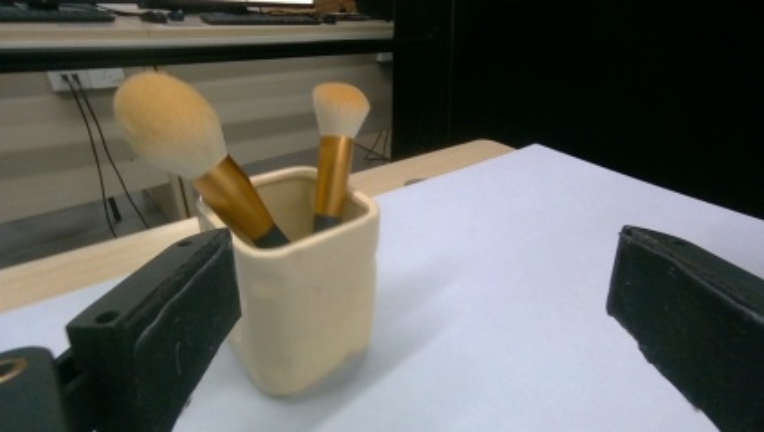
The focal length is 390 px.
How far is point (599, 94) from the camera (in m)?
1.01
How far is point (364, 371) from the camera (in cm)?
25.3
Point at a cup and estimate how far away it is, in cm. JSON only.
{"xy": [307, 279], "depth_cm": 19.1}
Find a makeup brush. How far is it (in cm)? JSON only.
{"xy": [166, 116], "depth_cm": 17.6}
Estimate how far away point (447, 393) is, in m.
0.24
